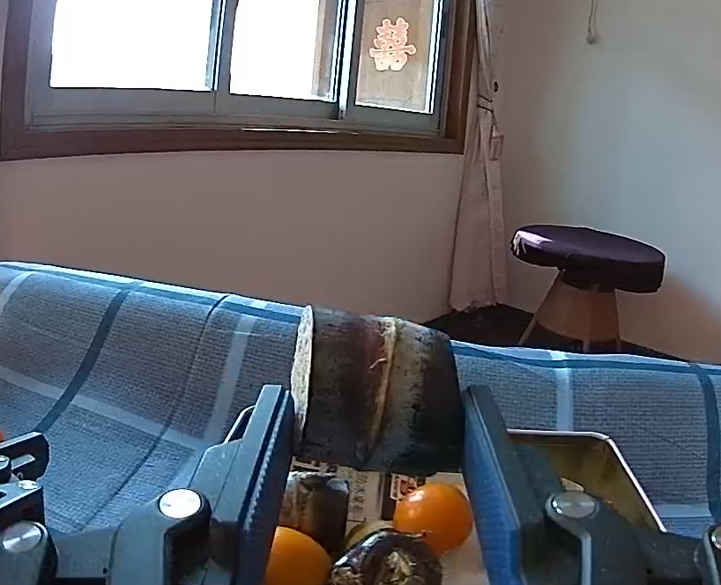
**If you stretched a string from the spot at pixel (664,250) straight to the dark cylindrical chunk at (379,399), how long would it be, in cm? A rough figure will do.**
about 241 centimeters

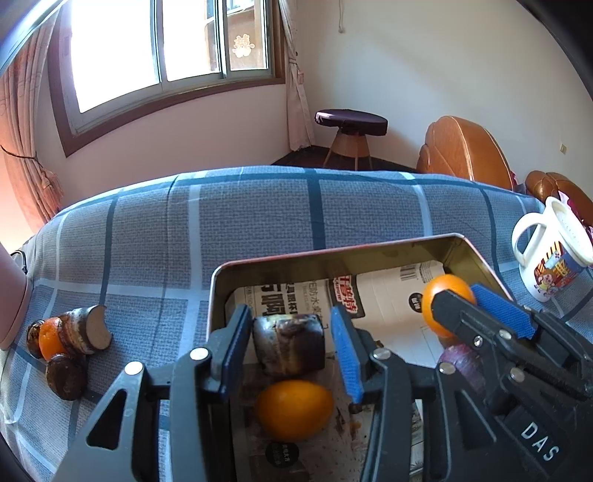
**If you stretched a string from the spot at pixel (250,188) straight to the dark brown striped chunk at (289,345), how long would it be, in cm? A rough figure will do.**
about 13 centimeters

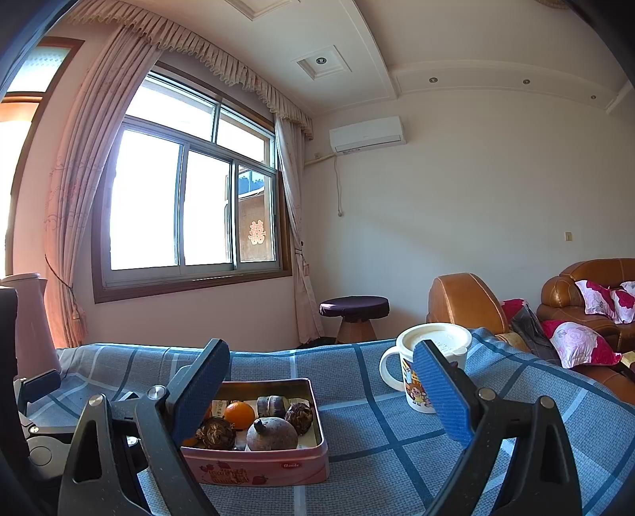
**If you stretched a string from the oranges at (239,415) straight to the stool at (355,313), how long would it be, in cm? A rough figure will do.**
about 175 centimeters

